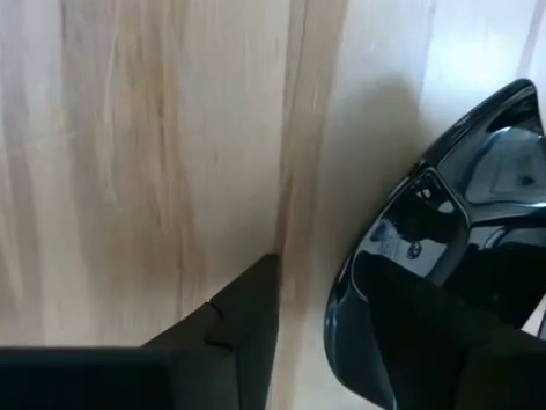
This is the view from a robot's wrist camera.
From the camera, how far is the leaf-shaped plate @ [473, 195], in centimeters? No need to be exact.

10

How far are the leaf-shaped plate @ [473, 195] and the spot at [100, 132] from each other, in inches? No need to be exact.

4

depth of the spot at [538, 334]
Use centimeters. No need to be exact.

18

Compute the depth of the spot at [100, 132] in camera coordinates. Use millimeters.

81

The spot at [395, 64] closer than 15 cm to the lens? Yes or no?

Yes.

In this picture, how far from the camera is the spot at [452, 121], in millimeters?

114

